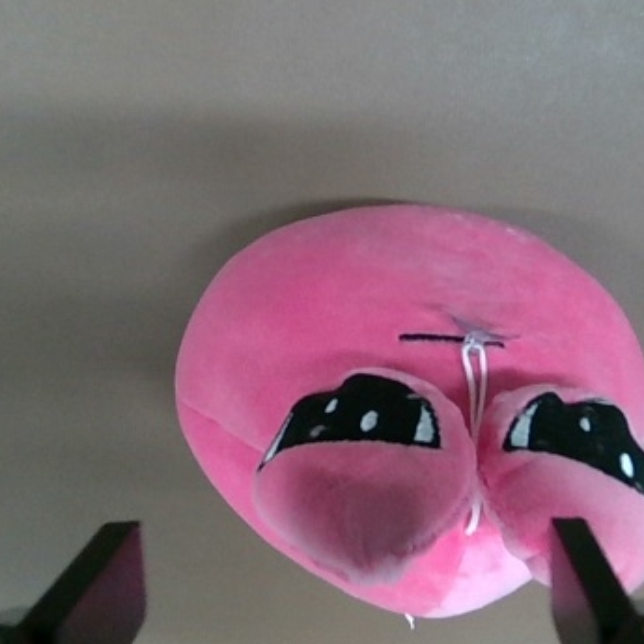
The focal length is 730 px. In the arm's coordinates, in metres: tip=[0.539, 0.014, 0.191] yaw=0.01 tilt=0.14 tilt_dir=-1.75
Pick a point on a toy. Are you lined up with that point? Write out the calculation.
Toy: pixel (409, 387)
Where the gripper would land: (353, 486)
Error right in the picture: about 0.014 m
Error up in the picture: about 0.013 m
Picture right, in the arm's axes = (cos(yaw), sin(yaw)) = (cos(0.01), sin(0.01)) = (1.000, 0.010)
Picture up, in the arm's axes = (-sin(yaw), cos(yaw)) = (-0.010, 1.000)
Move = error right * picture right + error up * picture up = 0.014 * (1.000, 0.010) + 0.013 * (-0.010, 1.000) = (0.014, 0.013) m
New position = tip + move = (0.539, 0.014) + (0.014, 0.013) = (0.553, 0.027) m
Distance to move = sqrt(0.014^2 + 0.013^2) = 0.019 m
Lined up (within 0.02 m)? 0.019 < 0.02, so yes
